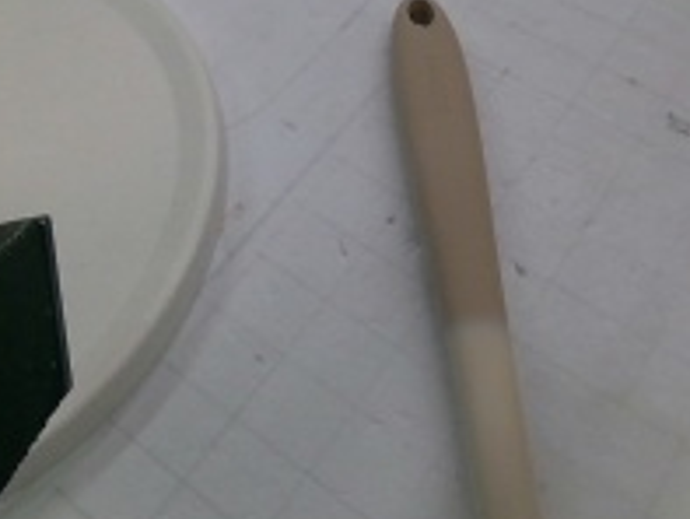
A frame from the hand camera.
From the lens, the spot at (302, 282) is about 21.4 cm away.
The spot at (425, 268) sits 21.5 cm from the camera.
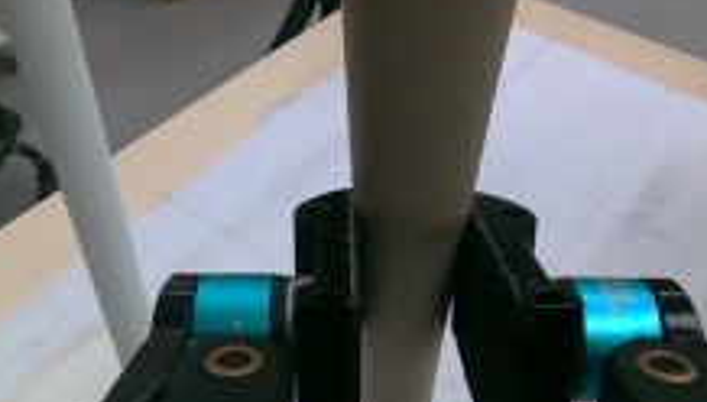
From the lens, the spot at (131, 254) is about 26.7 cm away.
The spot at (630, 17) sits 210.3 cm from the camera.
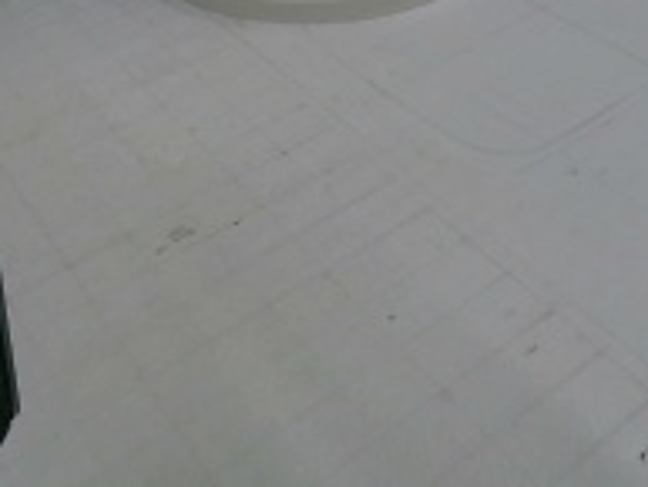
From the lens, the spot at (454, 162) is about 28.7 cm away.
The spot at (280, 25) sits 35.5 cm from the camera.
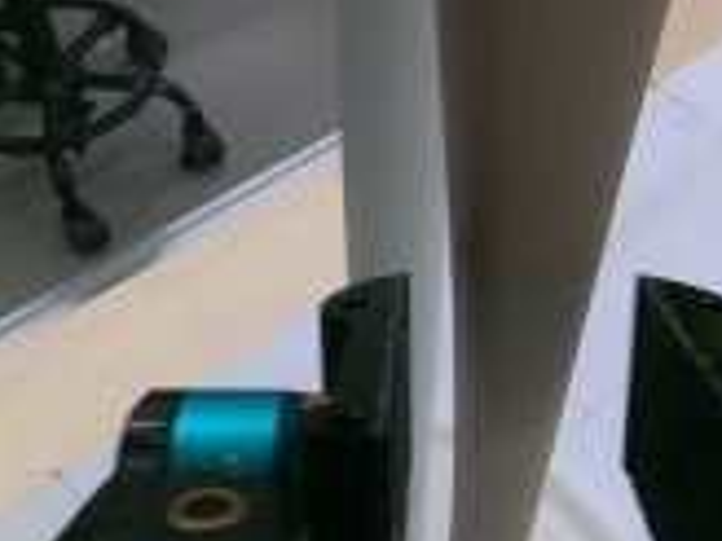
From the lens, the spot at (134, 235) is about 139.6 cm away.
The spot at (323, 213) sits 52.1 cm from the camera.
